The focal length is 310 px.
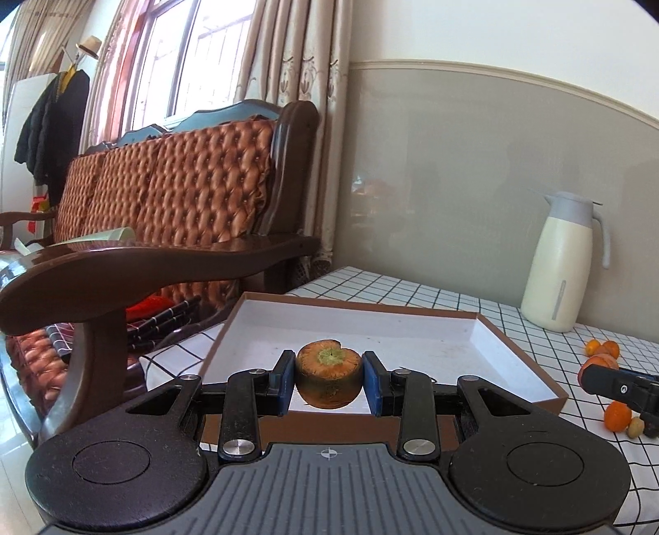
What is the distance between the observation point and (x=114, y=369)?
328 mm

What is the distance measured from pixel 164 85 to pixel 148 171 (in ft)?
3.074

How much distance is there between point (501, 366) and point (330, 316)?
233mm

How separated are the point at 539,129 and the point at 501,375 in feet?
1.905

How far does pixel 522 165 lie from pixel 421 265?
0.354 metres

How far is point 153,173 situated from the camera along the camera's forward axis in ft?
2.721

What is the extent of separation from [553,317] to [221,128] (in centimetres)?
88.5

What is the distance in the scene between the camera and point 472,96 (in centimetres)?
57.8

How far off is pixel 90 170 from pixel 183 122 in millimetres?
692

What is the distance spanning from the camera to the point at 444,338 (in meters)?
0.416

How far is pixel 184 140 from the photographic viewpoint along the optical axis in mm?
765

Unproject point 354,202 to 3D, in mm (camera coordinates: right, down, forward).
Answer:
(63, -209, 771)

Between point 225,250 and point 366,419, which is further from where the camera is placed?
point 225,250

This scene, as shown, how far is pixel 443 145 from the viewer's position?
64.1 cm

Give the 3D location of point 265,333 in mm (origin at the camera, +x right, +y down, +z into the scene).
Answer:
(-81, 61, 379)

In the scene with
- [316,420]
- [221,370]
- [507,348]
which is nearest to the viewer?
[316,420]

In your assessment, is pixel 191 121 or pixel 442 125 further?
pixel 191 121

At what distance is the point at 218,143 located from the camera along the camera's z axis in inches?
27.55

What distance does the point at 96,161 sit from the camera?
1.042 m

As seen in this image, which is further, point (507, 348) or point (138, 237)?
point (138, 237)

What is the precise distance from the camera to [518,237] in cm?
60.8

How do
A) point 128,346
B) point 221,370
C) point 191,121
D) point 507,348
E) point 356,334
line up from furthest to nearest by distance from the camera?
point 191,121 → point 128,346 → point 356,334 → point 507,348 → point 221,370

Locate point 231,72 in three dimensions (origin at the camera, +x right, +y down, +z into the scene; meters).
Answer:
(-0.417, -0.902, 1.034)
